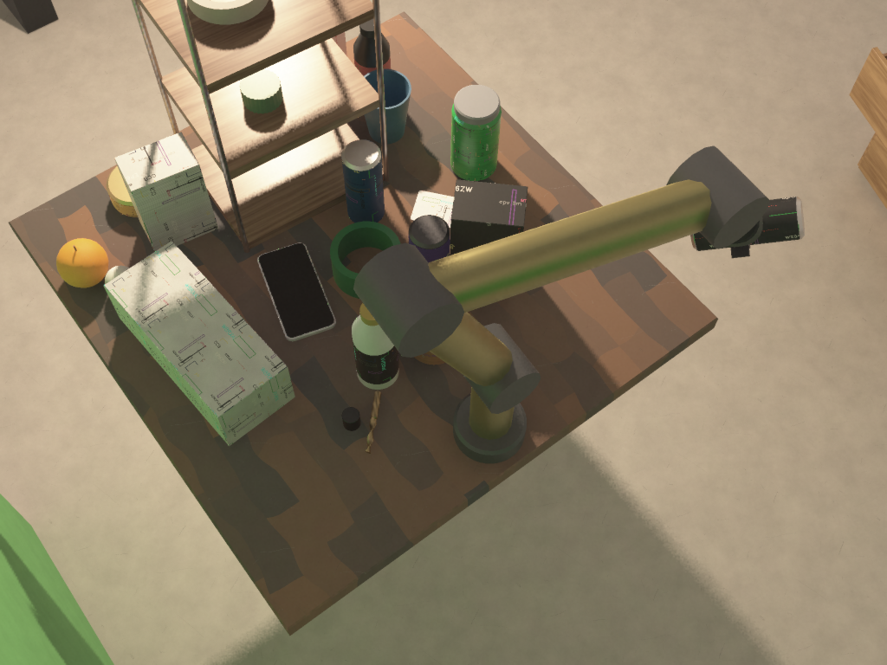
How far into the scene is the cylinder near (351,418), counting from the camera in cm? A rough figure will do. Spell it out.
One hundred thirty-four centimetres
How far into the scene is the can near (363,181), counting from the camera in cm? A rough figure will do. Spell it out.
One hundred forty-three centimetres
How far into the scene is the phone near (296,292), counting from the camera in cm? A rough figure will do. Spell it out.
One hundred forty-six centimetres
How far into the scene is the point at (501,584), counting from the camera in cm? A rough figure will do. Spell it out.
Two hundred thirteen centimetres
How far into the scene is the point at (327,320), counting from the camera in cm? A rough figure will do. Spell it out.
One hundred forty-three centimetres
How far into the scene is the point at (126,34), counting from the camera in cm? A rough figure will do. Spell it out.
Two hundred eighty-seven centimetres
